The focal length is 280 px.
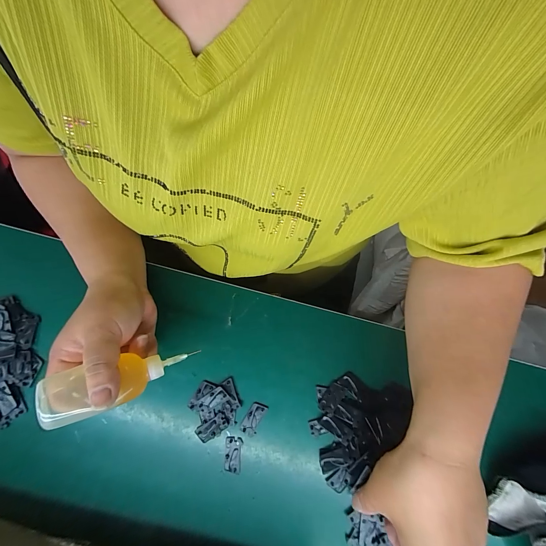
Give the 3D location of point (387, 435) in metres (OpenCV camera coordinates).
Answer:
(0.117, 0.166, 0.284)

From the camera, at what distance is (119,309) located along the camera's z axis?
244mm

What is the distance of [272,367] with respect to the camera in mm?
316

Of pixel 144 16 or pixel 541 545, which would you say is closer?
pixel 144 16

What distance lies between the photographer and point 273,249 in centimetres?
23.9

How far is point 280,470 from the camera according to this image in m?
0.294

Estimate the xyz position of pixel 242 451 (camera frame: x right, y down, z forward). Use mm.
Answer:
(-33, 191, 296)

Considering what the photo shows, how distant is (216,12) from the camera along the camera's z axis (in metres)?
0.147

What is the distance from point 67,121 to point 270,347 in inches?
10.48

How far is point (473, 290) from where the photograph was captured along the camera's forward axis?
9.31 inches

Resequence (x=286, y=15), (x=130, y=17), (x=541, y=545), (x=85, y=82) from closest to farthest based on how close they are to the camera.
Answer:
(x=286, y=15) < (x=130, y=17) < (x=85, y=82) < (x=541, y=545)

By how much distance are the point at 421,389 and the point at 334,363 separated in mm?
99

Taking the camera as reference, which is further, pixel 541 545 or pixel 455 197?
pixel 541 545

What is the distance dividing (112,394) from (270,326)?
0.546 feet

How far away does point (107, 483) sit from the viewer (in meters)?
0.299

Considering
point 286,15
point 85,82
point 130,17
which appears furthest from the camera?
point 85,82

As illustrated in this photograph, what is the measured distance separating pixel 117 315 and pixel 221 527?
0.237 metres

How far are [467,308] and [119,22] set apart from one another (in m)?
0.310

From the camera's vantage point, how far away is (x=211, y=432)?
29.7 cm

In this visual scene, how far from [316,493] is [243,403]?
11.6 cm

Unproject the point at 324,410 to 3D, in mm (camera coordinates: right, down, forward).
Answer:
(55, 146, 296)

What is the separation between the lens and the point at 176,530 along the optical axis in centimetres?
27.7

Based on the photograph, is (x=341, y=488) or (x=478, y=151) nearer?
(x=478, y=151)
